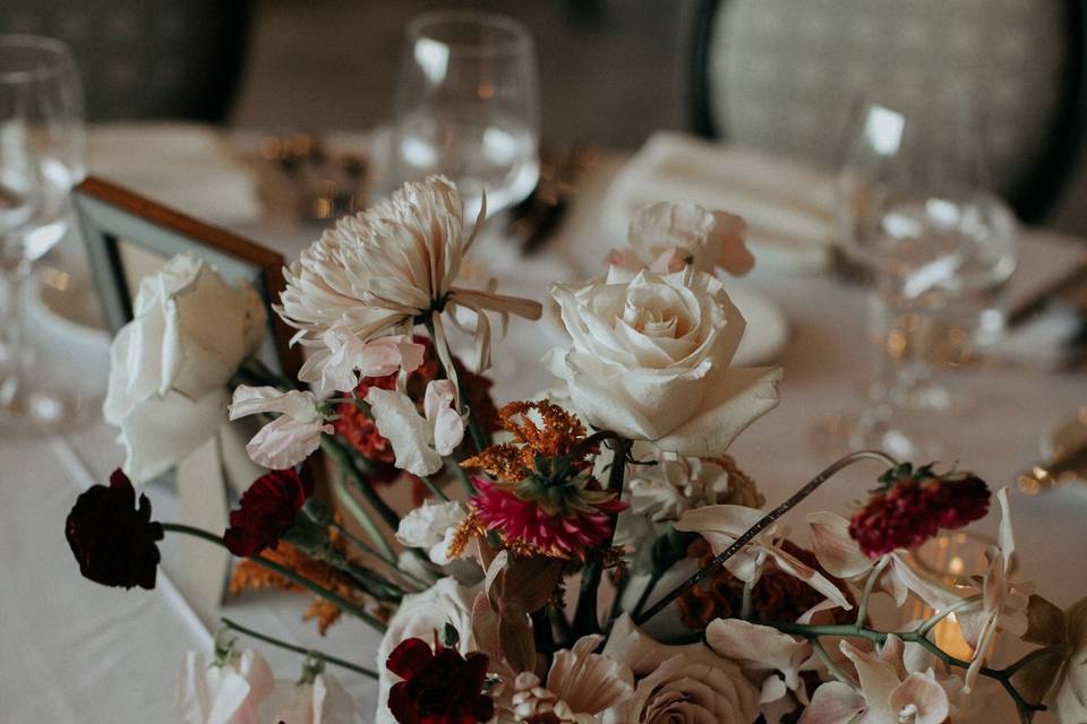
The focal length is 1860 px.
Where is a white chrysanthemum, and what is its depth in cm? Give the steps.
Pixel: (392, 275)
Opposite edges: (276, 309), (469, 248)
Span in pixels = √((469 − 276)² + (309 − 248)²) = 202 px
Physical span ≈ 6.7 cm
Depth = focal length × physical span ÷ span in pixels = 1860 × 6.7 ÷ 202 = 61.7 cm
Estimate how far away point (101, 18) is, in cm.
158.9
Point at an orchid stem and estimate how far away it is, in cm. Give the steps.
Pixel: (923, 641)
Opposite edges: (764, 621), (1045, 707)
Span in pixels = √((1045 − 764)² + (707 − 621)²) = 294 px
Physical span ≈ 9.8 cm
Depth = focal length × physical span ÷ span in pixels = 1860 × 9.8 ÷ 294 = 62.0 cm
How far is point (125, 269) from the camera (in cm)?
84.9
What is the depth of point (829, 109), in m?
1.557
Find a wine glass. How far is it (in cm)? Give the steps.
Pixel: (917, 253)
Opposite edges: (907, 457), (927, 87)
Span in pixels = √((927 − 907)² + (457 − 87)²) = 371 px
Physical span ≈ 21.1 cm
Depth = focal length × physical span ÷ span in pixels = 1860 × 21.1 ÷ 371 = 105.8 cm
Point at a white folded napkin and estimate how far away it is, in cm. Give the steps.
Pixel: (739, 190)
Opposite edges: (626, 165), (832, 226)
Span in pixels = √((832 − 626)² + (226 − 165)²) = 215 px
Physical span ≈ 14.0 cm
Depth = focal length × physical span ÷ span in pixels = 1860 × 14.0 ÷ 215 = 121.1 cm
